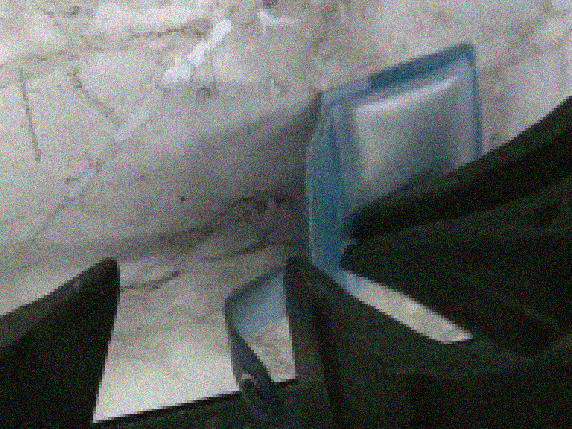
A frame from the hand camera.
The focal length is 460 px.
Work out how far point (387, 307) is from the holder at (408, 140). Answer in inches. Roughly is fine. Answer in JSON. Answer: {"value_in": 4}
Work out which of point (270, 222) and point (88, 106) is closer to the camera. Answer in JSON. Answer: {"value": "point (88, 106)"}
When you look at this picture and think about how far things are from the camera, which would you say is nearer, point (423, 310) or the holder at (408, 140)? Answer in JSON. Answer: {"value": "holder at (408, 140)"}
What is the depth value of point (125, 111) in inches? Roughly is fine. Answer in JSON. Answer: {"value_in": 7}
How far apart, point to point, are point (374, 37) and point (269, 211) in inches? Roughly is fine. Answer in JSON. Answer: {"value_in": 3}
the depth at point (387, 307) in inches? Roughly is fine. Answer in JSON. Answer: {"value_in": 10}
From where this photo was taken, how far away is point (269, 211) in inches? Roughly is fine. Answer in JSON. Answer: {"value_in": 8}
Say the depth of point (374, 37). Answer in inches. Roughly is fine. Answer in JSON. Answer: {"value_in": 8}
